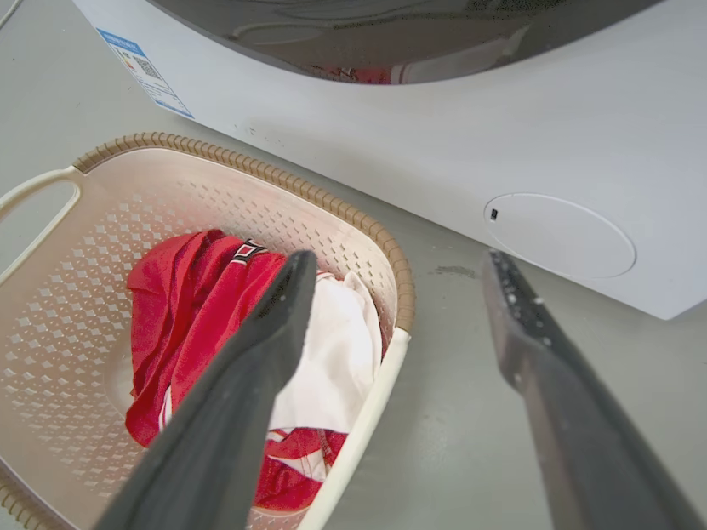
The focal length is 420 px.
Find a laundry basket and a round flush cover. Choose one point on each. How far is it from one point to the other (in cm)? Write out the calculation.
Laundry basket: at (28, 356), depth ~ 32.6 cm
Round flush cover: at (550, 230), depth ~ 33.1 cm
Offset in the image plane ~ 42.9 cm
Depth offset = 33.1 - 32.6 = 0.5 cm
Distance = sqrt(offset in the image plane**2 + depth offset**2) = sqrt(42.9**2 + 0.5**2) = 42.9 cm
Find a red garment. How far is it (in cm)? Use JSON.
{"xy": [202, 276], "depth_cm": 36.8}
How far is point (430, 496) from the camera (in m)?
0.33
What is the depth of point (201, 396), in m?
0.07
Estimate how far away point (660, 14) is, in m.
0.16
